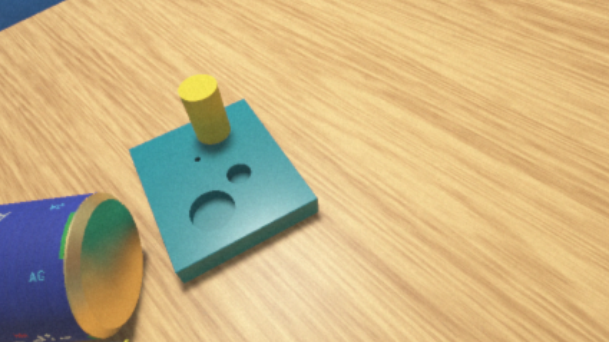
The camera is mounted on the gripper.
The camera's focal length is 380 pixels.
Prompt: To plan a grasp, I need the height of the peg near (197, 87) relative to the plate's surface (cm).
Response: 4.2 centimeters

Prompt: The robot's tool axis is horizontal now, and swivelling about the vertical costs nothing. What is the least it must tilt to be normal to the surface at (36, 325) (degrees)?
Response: 22°

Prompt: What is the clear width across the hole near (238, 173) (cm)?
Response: 1.7 centimeters

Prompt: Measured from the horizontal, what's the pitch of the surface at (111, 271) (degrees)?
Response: 90°

